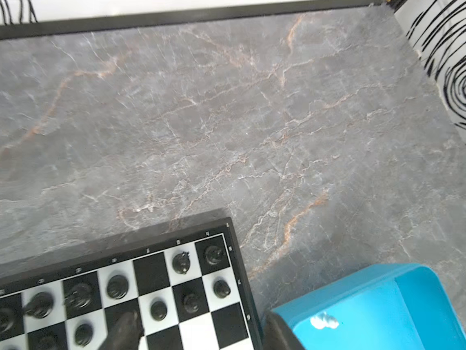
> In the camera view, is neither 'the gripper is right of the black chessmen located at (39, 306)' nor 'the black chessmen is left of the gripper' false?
Yes
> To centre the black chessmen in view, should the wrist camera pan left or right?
Left
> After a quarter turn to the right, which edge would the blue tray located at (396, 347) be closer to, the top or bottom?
Bottom
